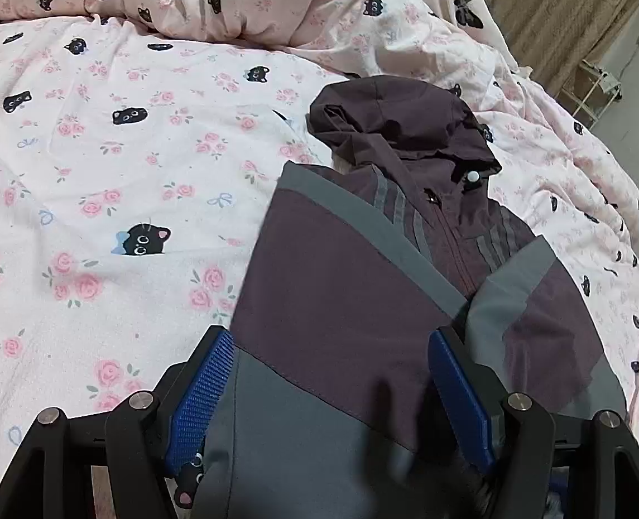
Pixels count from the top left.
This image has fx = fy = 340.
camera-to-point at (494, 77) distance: 0.48m
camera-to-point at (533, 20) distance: 1.36m
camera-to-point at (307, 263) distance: 0.18m
